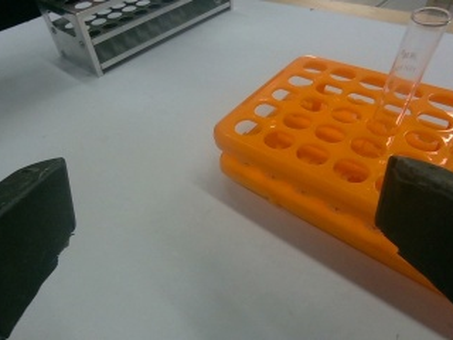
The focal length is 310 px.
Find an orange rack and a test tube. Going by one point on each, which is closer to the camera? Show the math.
Orange rack: pixel (303, 155), depth: about 18.1 cm
Test tube: pixel (431, 17), depth: about 13.4 cm
Depths: 13.4 < 18.1
Answer: test tube
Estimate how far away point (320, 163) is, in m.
0.175
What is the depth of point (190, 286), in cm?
18.0
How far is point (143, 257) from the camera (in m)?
0.196
